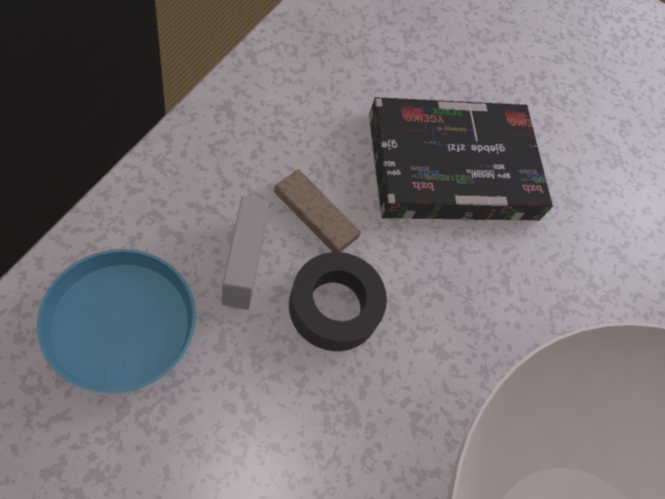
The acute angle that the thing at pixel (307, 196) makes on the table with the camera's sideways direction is 46 deg.
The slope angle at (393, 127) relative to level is 0 deg.
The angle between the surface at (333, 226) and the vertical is 90 deg.
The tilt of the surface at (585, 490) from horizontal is 0 deg.
